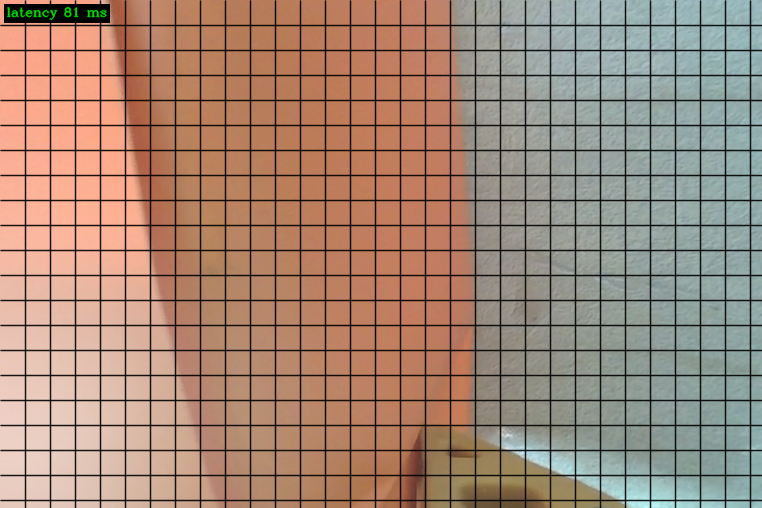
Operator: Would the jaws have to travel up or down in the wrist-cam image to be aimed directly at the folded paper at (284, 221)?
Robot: up
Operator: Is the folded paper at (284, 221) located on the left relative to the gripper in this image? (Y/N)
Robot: Y
